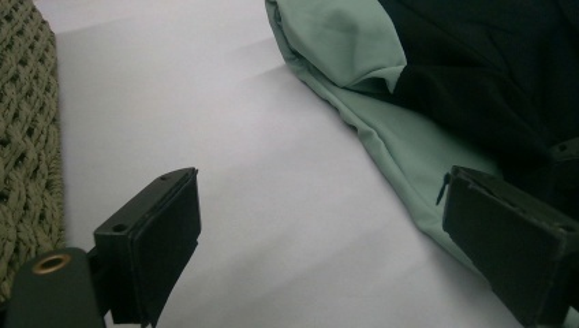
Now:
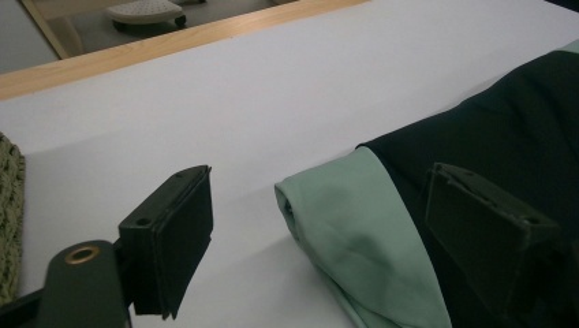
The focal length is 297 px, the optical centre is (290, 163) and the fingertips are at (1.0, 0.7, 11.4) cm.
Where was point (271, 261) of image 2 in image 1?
[263, 82]
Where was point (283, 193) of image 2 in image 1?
[273, 1]
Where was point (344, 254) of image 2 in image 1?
[321, 32]
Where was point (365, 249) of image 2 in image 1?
[337, 23]
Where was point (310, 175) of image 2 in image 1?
out of view
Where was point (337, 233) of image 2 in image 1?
[315, 17]
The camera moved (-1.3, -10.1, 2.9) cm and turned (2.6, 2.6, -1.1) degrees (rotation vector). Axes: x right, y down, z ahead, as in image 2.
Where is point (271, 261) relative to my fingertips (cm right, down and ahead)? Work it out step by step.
Same point in image 1: (263, 82)
Lens distortion: small
Corrected for the turn = (263, 82) rotated by (-2.6, -2.6, 1.1) degrees = (251, 95)
Shift in y = 95 - 261 = -166 px
Pixels from centre = 95 - 163 = -68 px
Depth = (focal length · move down - pixels from centre · move ahead) / shift = (297 · (-10.1) - (-68) · 2.9) / (-166) = (-2999.7 - (-197.2)) / (-166) = -2802.5 / (-166) = 16.9 cm
Right of the camera = (x - centre x) · depth / focal length = (271 - 290) · 16.9 / 297 = -1.1 cm
Down from the camera = (y - centre y) · depth / focal length = (261 - 163) · 16.9 / 297 = 5.6 cm
Offset = (right, down, depth) - fingertips = (-1.1, 5.6, 16.9) - (1.0, 0.7, 11.4) = (-2.1, 4.9, 5.5) cm
Would closing now pinch that exact spot? no
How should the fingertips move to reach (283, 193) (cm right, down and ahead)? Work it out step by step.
Same point in image 1: (273, 1)
Lens distortion: small
Corrected for the turn = (273, 1) rotated by (-2.6, -2.6, 1.1) degrees = (263, 17)
Shift in y = 17 - 193 = -176 px
Pixels from centre = 17 - 163 = -146 px
Depth = (focal length · move down - pixels from centre · move ahead) / shift = (297 · (-10.1) - (-146) · 2.9) / (-176) = (-2999.7 - (-423.4)) / (-176) = -2576.3 / (-176) = 14.6 cm
Right of the camera = (x - centre x) · depth / focal length = (283 - 290) · 14.6 / 297 = -0.3 cm
Down from the camera = (y - centre y) · depth / focal length = (193 - 163) · 14.6 / 297 = 1.5 cm
Offset = (right, down, depth) - fingertips = (-0.3, 1.5, 14.6) - (1.0, 0.7, 11.4) = (-1.3, 0.8, 3.2) cm
Would closing now pinch that exact spot? no
